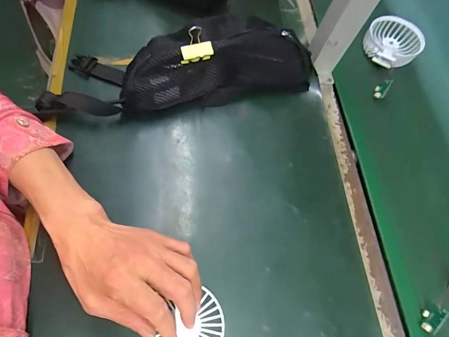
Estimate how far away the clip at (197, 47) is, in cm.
38.3
